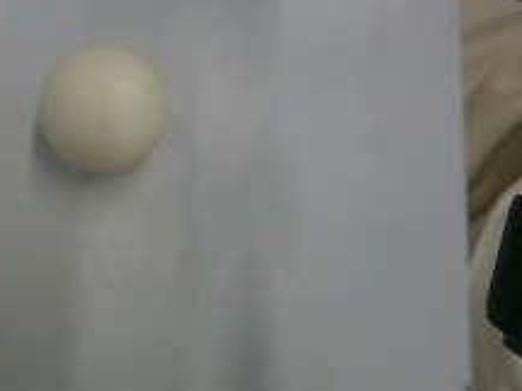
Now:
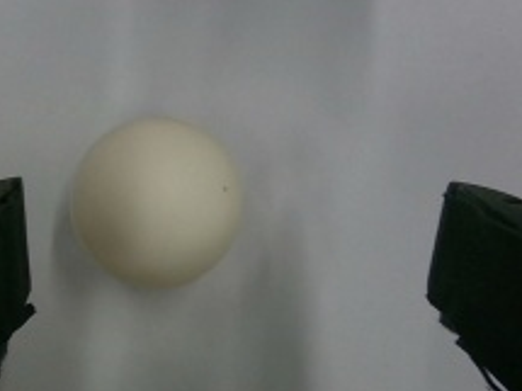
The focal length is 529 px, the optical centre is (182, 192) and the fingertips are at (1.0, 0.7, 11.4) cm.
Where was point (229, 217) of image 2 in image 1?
[154, 110]
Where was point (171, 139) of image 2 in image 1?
[111, 57]
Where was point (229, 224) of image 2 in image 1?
[155, 116]
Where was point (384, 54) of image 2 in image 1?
[291, 8]
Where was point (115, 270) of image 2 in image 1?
[75, 162]
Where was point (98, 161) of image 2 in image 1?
[57, 74]
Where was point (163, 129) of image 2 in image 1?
[106, 50]
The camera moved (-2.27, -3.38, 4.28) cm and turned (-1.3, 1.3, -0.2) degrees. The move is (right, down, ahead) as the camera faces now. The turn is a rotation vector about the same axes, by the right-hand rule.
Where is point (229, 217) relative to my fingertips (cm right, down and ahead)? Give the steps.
Same point in image 1: (154, 110)
Lens distortion: small
Corrected for the turn = (154, 110) rotated by (1.3, -1.3, 0.2) degrees = (142, 97)
Parallax in y = 97 - 217 = -120 px
Pixels from centre = 97 - 192 = -95 px
Depth = (focal length * move down - pixels from centre * move ahead) / parallax = (529 * (-3.38) - (-95) * 4.28) / (-120) = (-1788.02 - (-406.6)) / (-120) = -1381.42 / (-120) = 11.5 cm
Right of the camera = (x - centre x) * depth / focal length = (229 - 182) * 11.5 / 529 = 1.0 cm
Down from the camera = (y - centre y) * depth / focal length = (217 - 192) * 11.5 / 529 = 0.5 cm
From the fingertips = (right, down, depth) - fingertips = (1.0, 0.5, 11.5) - (1.0, 0.7, 11.4) = (0.0, -0.2, 0.1) cm
Between the fingers? yes
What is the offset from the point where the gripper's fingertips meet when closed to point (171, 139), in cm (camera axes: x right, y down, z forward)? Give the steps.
Same point in image 1: (111, 57)
Lens distortion: small
Corrected for the turn = (111, 57) rotated by (1.3, -1.3, 0.2) degrees = (99, 43)
Parallax in y = 43 - 139 = -96 px
Pixels from centre = 43 - 192 = -149 px
Depth = (focal length * move down - pixels from centre * move ahead) / parallax = (529 * (-3.38) - (-149) * 4.28) / (-96) = (-1788.02 - (-637.72)) / (-96) = -1150.3 / (-96) = 12.0 cm
Right of the camera = (x - centre x) * depth / focal length = (171 - 182) * 12.0 / 529 = -0.2 cm
Down from the camera = (y - centre y) * depth / focal length = (139 - 192) * 12.0 / 529 = -1.2 cm
From the fingertips = (right, down, depth) - fingertips = (-0.2, -1.2, 12.0) - (1.0, 0.7, 11.4) = (-1.2, -1.9, 0.6) cm
Between the fingers? maybe
